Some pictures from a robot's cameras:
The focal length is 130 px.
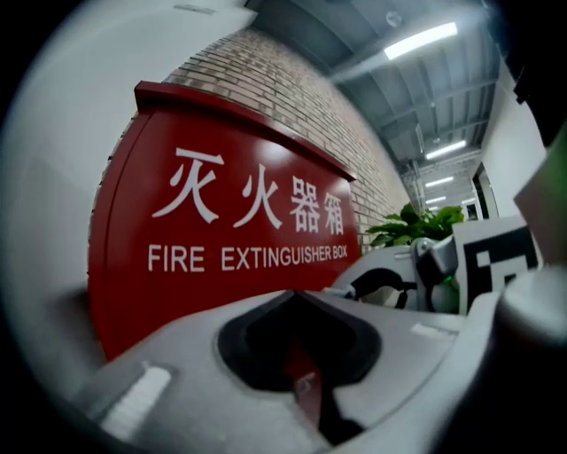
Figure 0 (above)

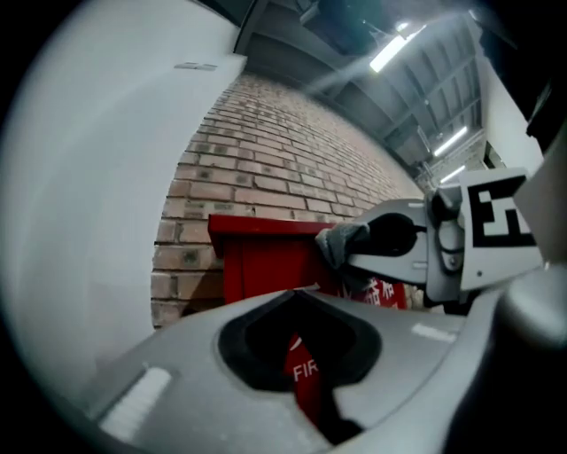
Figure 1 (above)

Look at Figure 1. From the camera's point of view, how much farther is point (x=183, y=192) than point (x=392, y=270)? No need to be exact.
About 19 cm

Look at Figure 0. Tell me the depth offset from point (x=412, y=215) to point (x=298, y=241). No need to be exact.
About -28 cm

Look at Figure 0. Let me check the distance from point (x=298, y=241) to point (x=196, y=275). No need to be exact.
About 10 cm

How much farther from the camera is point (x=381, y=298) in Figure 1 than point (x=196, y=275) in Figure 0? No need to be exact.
10 cm

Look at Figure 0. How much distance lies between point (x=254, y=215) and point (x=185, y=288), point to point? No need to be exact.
About 8 cm

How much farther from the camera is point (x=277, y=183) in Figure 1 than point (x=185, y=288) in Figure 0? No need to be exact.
37 cm

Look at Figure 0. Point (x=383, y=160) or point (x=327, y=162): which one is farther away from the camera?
Point (x=383, y=160)

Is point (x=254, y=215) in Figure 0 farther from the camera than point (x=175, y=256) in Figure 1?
No

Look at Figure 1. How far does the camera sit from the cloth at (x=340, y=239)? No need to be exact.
About 13 cm

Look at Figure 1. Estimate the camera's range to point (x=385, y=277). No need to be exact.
About 10 cm

